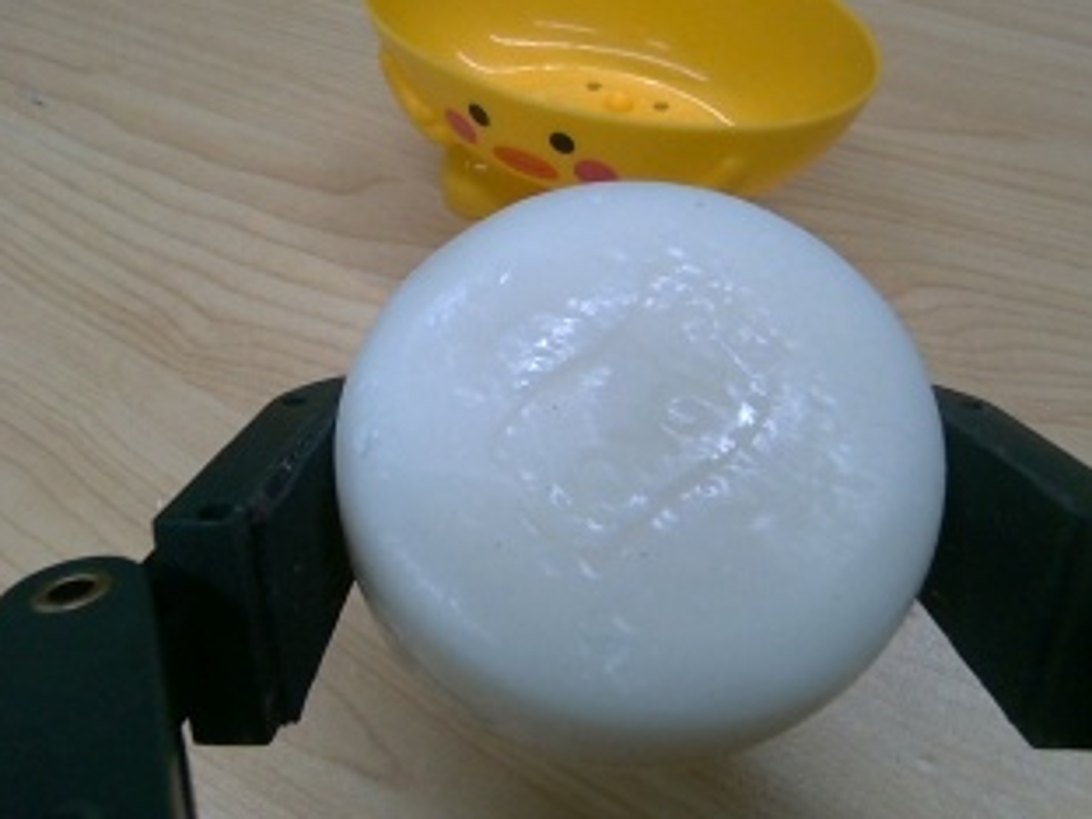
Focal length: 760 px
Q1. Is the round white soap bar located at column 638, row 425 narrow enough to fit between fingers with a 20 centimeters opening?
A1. Yes.

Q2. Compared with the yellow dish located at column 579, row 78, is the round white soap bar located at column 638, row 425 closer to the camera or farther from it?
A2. Closer.

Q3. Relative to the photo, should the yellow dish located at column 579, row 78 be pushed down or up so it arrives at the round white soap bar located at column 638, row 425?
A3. Down.

